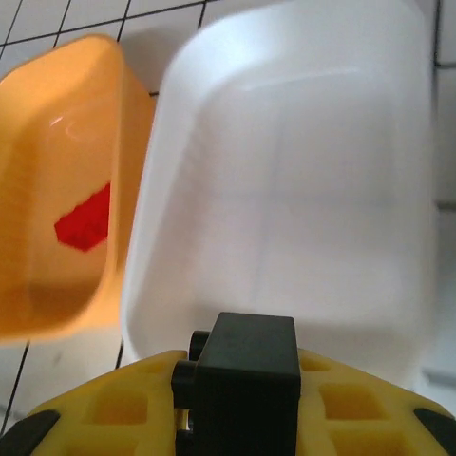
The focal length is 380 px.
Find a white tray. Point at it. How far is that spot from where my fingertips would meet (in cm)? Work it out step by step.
Where the fingertips would meet: pixel (232, 370), depth ≈ 9.3 cm
White tray: pixel (284, 204), depth ≈ 26.4 cm
Forward = object depth − fingertip depth = 26.4 − 9.3 = 17.1 cm
Right of the fingertips ≈ 4.0 cm
Down from the fingertips ≈ -5.4 cm
Total distance = √(forward² + right² + down²) = √(17.1² + 4.0² + (-5.4)²) = 18.4 cm
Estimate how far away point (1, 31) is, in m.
0.501
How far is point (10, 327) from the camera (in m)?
0.298
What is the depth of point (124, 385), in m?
0.072
